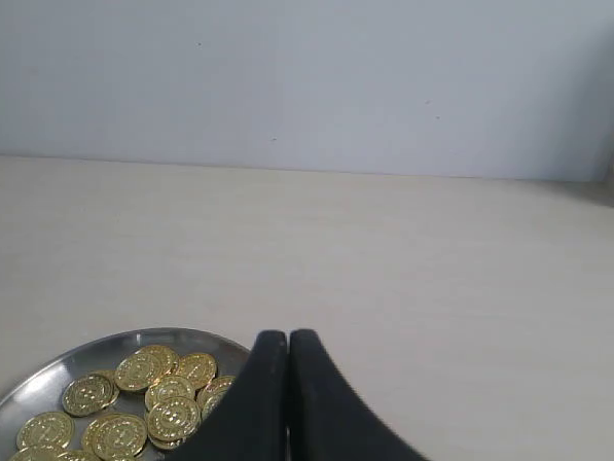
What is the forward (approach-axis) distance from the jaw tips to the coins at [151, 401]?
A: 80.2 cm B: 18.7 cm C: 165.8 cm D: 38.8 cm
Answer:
B: 18.7 cm
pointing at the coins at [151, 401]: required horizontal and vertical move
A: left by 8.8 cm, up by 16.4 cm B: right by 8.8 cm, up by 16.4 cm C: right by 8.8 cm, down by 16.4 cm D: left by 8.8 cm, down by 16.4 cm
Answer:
D: left by 8.8 cm, down by 16.4 cm
